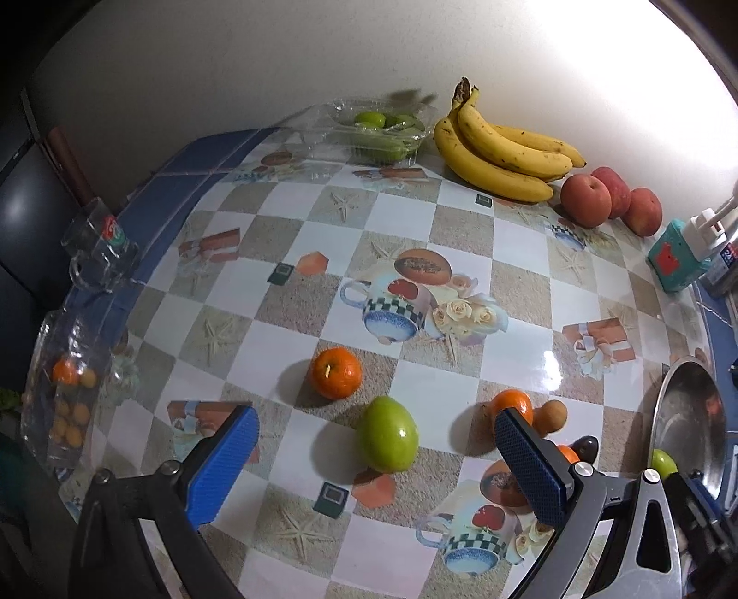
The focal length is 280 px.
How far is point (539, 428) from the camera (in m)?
0.181
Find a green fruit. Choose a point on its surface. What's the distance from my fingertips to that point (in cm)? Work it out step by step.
Where the fingertips would meet: pixel (373, 398), depth ≈ 13.1 cm
Green fruit: pixel (385, 431), depth ≈ 16.4 cm
Forward = object depth - fingertip depth = 16.4 - 13.1 = 3.3 cm
Right of the fingertips ≈ 0.8 cm
Down from the fingertips ≈ 3.0 cm
Distance = √(forward² + right² + down²) = √(3.3² + 0.8² + 3.0²) = 4.5 cm
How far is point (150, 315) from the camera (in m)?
0.248
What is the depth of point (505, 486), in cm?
17.1
